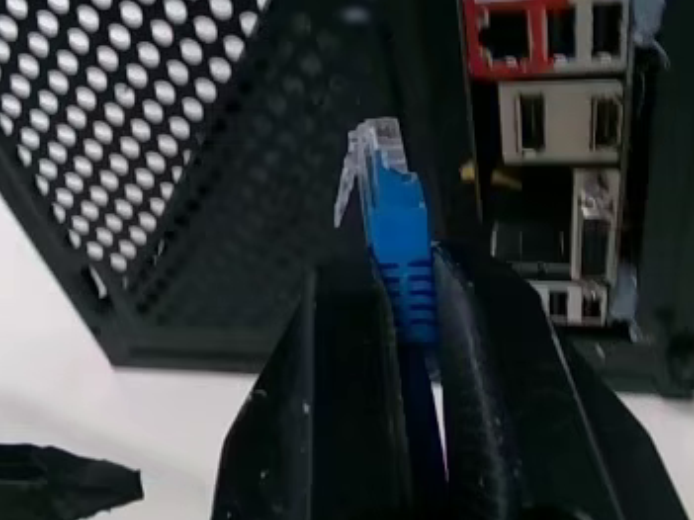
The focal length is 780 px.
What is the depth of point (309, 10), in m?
0.162
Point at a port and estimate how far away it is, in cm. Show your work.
Pixel: (606, 12)
Opposite edges: (607, 2), (607, 56)
Size in pixels = 56 − 2 = 54 px
Physical size ≈ 1.1 cm
Distance = focal length × physical size / size in pixels = 780 × 1.1 / 54 = 15.9 cm
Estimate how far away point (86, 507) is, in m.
0.155
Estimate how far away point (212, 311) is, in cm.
23.9
